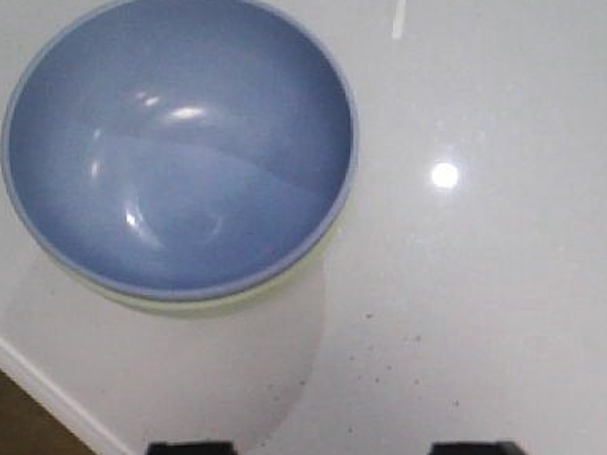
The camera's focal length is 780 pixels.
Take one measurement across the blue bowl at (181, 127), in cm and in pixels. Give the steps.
Real size ~ 13.5 cm
Edges: (2, 153), (353, 137)
Size in the image = sqrt((353 - 2)**2 + (153 - 137)**2) = 351 px
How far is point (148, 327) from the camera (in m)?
0.348
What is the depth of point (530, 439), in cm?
32.7
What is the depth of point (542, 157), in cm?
38.3
